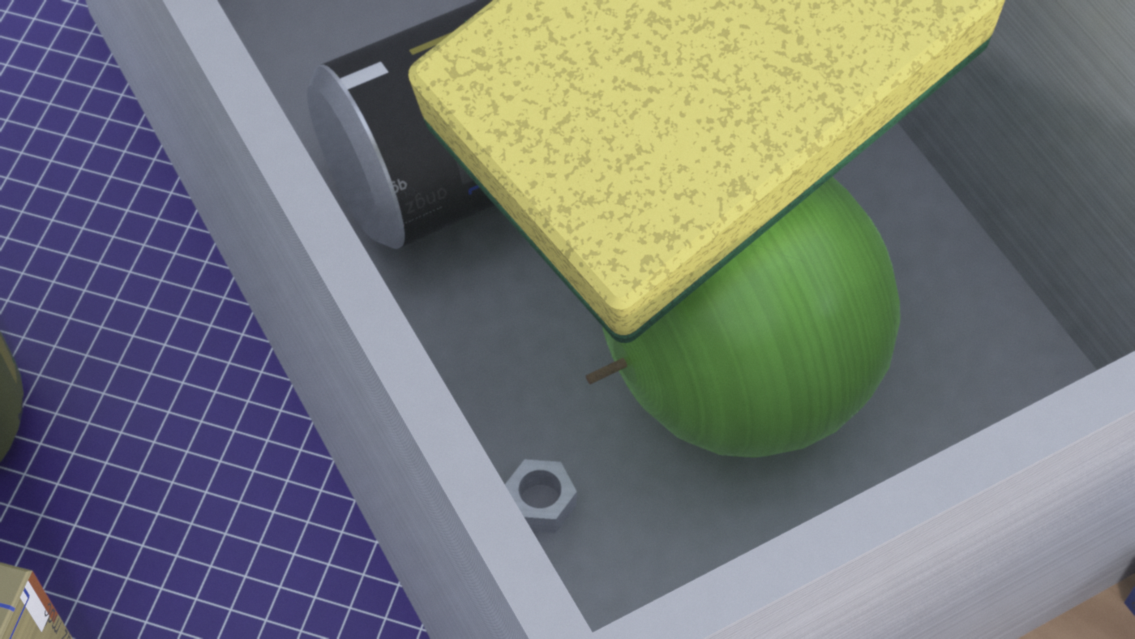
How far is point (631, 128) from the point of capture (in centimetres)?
40.3

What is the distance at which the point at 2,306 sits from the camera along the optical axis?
509 mm

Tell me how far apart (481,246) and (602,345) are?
0.05m

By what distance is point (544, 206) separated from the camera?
39.9 cm

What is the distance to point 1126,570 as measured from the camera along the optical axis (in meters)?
0.46

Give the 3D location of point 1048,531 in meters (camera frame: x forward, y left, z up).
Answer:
(0.394, -0.102, -0.045)

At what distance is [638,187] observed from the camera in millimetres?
399

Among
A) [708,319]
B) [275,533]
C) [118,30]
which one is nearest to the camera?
[708,319]

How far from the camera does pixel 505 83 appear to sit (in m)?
0.41

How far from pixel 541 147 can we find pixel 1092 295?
165 millimetres

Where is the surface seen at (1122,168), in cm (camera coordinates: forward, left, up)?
(44.5, -13.3, 3.6)

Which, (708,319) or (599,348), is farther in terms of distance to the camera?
(599,348)

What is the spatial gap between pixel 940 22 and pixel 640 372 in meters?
0.11

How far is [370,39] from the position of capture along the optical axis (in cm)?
55.5

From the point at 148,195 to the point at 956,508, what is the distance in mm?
273

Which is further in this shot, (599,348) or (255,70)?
(599,348)

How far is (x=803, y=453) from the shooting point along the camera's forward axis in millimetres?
482

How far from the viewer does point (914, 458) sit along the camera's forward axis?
48.2 centimetres

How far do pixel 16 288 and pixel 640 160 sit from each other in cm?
20.3

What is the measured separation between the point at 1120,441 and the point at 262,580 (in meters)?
0.21

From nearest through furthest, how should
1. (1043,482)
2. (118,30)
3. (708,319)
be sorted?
(1043,482), (708,319), (118,30)

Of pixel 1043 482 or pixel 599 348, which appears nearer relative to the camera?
pixel 1043 482

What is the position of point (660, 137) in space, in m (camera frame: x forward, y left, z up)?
(0.402, -0.020, 0.039)
